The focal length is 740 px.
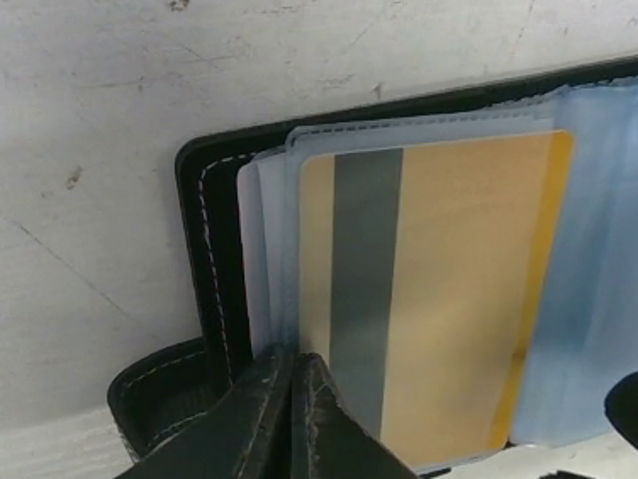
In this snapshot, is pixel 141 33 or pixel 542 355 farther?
pixel 542 355

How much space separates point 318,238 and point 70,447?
0.067 metres

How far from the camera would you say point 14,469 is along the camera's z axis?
0.146 meters

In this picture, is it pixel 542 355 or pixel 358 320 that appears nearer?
pixel 358 320

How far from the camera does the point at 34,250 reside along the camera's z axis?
0.409 ft

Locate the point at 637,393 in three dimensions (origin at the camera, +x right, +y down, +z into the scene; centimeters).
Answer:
(7.2, 3.5, 16.5)

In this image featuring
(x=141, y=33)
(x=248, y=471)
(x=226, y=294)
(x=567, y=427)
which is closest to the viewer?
(x=248, y=471)

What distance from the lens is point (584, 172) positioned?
0.151 meters

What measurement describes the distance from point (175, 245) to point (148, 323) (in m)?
0.017

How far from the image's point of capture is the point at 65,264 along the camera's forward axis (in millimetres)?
128

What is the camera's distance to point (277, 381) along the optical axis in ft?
0.396

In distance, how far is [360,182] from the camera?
5.31 inches

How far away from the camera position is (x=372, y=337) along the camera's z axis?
0.497 ft

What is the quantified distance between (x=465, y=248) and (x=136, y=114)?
7.0cm

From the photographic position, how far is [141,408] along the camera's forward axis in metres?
0.144

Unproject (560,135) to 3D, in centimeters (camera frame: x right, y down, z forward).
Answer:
(4.7, -2.0, 14.5)

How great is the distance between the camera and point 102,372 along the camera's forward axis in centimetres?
14.2

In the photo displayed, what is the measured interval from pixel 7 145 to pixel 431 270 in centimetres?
8.2

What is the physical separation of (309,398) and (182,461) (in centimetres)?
2.9

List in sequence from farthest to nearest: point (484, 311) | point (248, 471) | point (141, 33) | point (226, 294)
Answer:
point (484, 311) > point (226, 294) > point (141, 33) > point (248, 471)

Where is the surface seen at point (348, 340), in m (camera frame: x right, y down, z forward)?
(0.006, 0.021, 0.150)

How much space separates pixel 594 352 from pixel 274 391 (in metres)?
0.098

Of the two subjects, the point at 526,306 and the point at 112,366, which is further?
the point at 526,306
